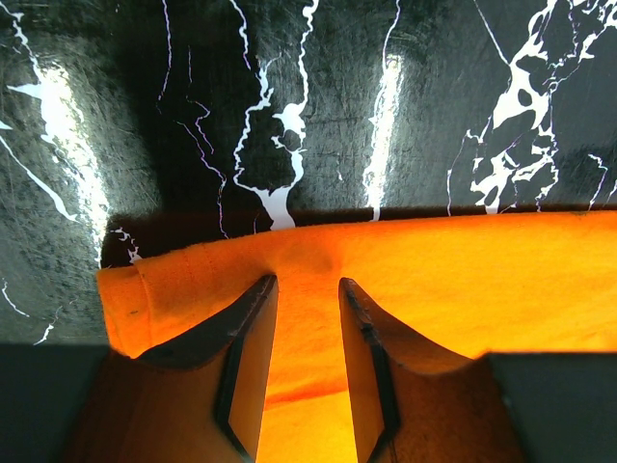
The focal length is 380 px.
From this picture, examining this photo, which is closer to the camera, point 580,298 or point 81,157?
point 81,157

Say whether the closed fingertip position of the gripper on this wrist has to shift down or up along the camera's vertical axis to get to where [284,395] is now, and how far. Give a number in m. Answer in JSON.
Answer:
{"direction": "down", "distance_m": 0.062}

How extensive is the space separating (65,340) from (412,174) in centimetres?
14.3

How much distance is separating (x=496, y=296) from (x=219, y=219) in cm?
14.9

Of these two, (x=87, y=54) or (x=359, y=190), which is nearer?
(x=87, y=54)

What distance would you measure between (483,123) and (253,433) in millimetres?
133

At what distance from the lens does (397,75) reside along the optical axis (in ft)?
0.40

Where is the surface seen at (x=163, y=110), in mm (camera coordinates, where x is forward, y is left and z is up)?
(104, 41, 35)

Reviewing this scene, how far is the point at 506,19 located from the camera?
0.403 feet

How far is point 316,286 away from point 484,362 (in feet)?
0.40

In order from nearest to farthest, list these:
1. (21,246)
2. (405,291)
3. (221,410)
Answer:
(221,410)
(21,246)
(405,291)

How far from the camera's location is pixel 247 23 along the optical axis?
99 millimetres

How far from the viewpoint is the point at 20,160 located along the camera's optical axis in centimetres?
9.9

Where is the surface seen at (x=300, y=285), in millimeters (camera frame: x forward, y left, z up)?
(151, 4, -20)

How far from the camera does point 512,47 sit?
12.9 centimetres

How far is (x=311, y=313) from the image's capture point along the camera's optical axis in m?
0.16

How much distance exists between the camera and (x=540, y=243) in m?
0.18

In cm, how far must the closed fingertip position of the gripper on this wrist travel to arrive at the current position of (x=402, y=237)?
4.5

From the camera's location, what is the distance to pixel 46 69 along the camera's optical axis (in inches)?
3.56

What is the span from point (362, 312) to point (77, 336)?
0.11 metres

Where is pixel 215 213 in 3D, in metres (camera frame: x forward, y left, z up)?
(0.127, 0.032, 0.007)

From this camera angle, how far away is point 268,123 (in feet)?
0.38

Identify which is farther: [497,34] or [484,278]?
[484,278]

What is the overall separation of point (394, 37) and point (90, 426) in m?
0.12

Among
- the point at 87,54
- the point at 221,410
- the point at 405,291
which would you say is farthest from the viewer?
the point at 405,291

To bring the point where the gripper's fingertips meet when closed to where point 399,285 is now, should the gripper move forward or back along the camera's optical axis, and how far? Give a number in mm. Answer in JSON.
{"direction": "forward", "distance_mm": 20}

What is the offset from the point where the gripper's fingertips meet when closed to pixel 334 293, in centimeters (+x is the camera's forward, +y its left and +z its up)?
(1.1, -1.2, -0.6)
